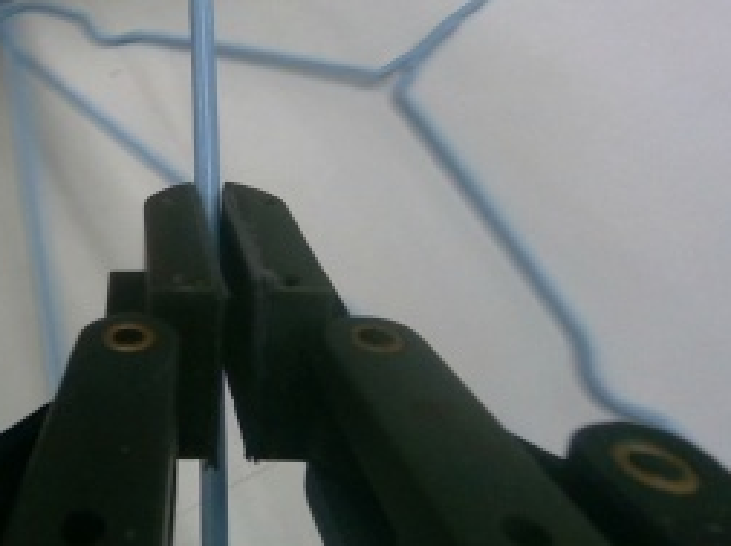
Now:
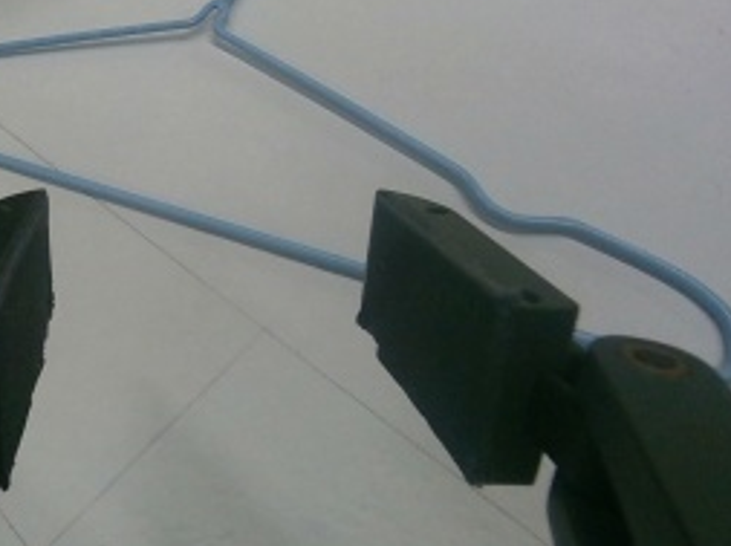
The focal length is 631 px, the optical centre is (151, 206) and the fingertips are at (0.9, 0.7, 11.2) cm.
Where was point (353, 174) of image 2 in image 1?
[478, 296]
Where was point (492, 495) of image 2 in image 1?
out of view
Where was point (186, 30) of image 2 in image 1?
[369, 79]
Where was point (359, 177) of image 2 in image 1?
[482, 300]
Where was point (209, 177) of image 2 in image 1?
[348, 253]
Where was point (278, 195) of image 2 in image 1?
[405, 293]
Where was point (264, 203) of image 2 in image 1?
[390, 297]
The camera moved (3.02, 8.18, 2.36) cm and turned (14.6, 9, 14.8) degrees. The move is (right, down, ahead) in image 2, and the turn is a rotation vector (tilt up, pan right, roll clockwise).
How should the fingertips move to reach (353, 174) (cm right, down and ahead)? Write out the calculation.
Same point in image 1: (478, 296)
Lens distortion: small
With the camera's turn undone = (478, 296) rotated by (-14.6, -9, -14.8) degrees = (407, 380)
Disparity in y = 380 - 174 = 206 px
Pixels from centre = 380 - 206 = 174 px
Depth = (focal length * move down - pixels from centre * move ahead) / disparity = (631 * 8.18 - 174 * 2.36) / 206 = (5161.58 - 410.64) / 206 = 4750.94 / 206 = 23.1 cm
Right of the camera = (x - centre x) * depth / focal length = (353 - 151) * 23.1 / 631 = 7.4 cm
Down from the camera = (y - centre y) * depth / focal length = (174 - 206) * 23.1 / 631 = -1.2 cm
Offset = (right, down, depth) - fingertips = (7.4, -1.2, 23.1) - (0.9, 0.7, 11.2) = (6.5, -1.9, 11.9) cm
Would the fingertips close on that exact spot? no
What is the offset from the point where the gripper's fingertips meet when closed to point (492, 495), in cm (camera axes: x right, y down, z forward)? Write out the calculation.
Same point in image 1: out of view, so can't triangulate
Depth ~ 15.7 cm
Right of the camera ~ 8.6 cm
Down from the camera ~ 7.3 cm
Offset = (right, down, depth) - fingertips = (8.6, 7.3, 15.7) - (0.9, 0.7, 11.2) = (7.7, 6.6, 4.5) cm
Would the fingertips close on that exact spot? no
